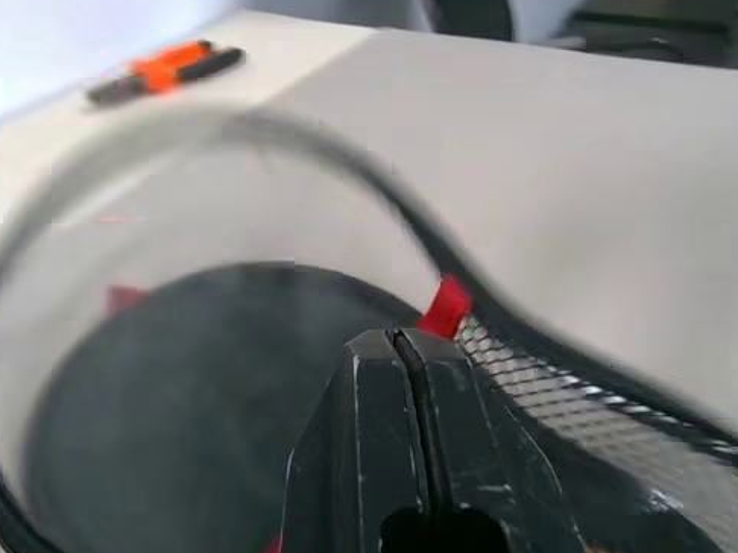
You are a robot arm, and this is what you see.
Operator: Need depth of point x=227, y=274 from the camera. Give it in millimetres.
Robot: 257 mm.
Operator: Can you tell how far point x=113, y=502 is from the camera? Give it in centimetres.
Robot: 18.5 cm.
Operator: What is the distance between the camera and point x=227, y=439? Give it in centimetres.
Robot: 20.0 cm.
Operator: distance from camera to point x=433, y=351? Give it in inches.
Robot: 3.1 in.
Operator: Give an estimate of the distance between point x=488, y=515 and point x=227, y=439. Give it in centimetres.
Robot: 15.8 cm.
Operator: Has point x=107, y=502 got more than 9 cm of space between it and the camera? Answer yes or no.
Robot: Yes.
